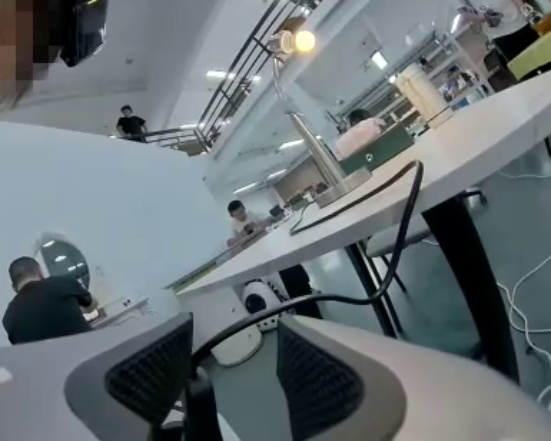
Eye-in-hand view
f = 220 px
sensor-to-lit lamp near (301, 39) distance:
0.42m
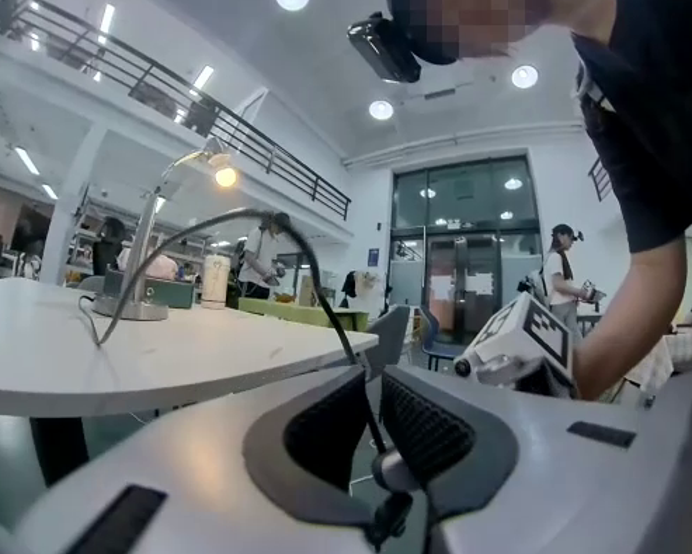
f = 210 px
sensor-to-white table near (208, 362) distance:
0.19m
